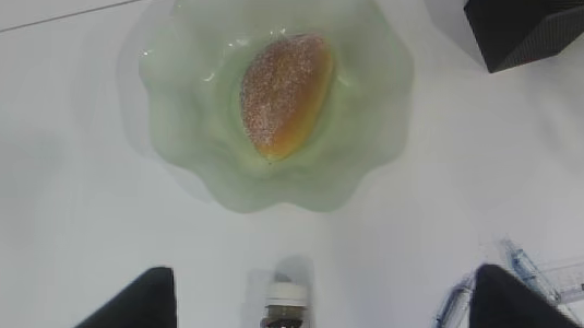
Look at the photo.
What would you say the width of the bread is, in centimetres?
~6.8 cm.
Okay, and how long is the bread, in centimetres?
~10.5 cm.
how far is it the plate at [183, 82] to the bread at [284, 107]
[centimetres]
~9.8 cm.
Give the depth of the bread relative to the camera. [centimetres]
~41.5 cm.
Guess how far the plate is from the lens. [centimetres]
~45.4 cm.
